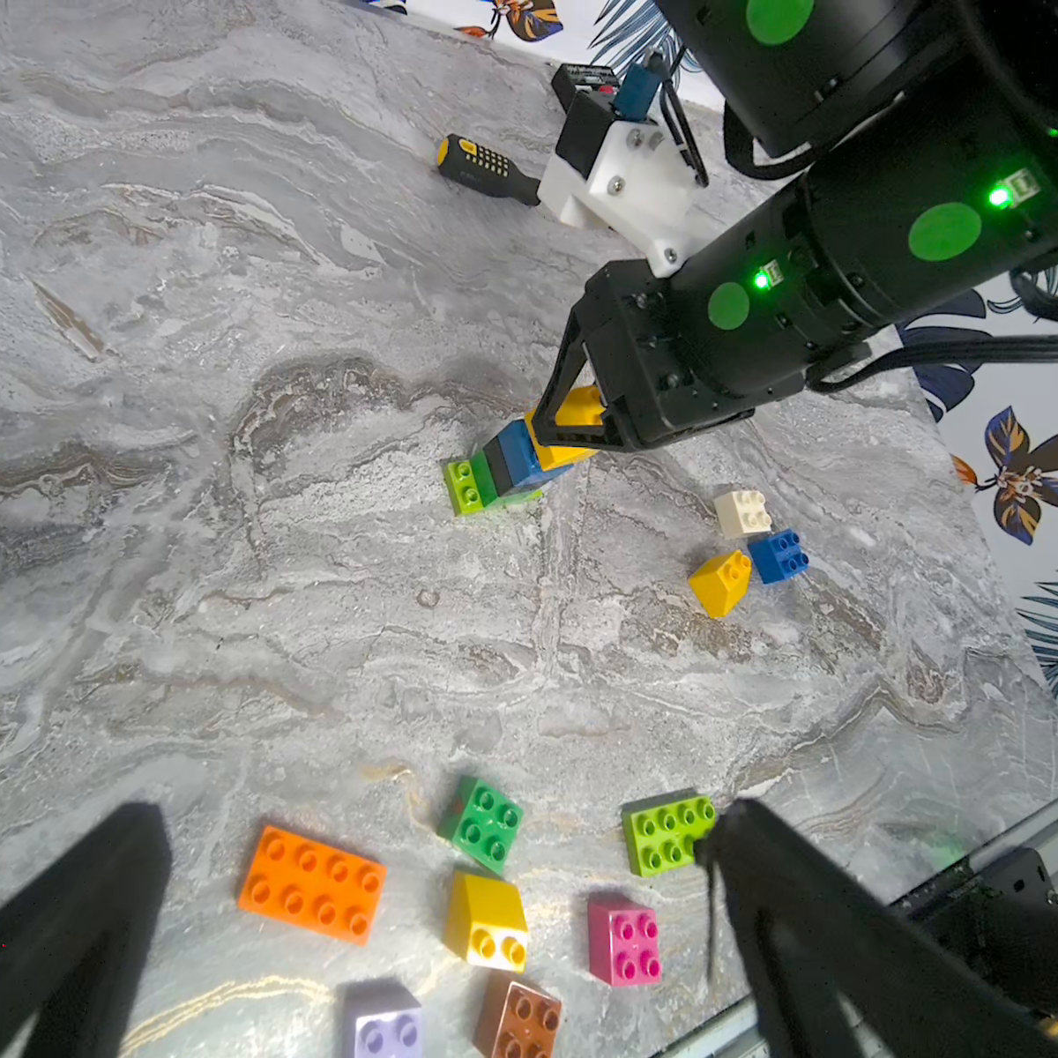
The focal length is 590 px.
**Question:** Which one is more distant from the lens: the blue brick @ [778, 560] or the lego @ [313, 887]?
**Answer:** the blue brick

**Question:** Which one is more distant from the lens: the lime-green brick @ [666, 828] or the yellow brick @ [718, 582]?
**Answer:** the yellow brick

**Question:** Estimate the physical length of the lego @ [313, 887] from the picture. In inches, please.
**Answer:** about 2.4 inches

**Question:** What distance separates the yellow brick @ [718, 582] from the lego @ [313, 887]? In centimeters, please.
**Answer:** about 31.5 centimeters

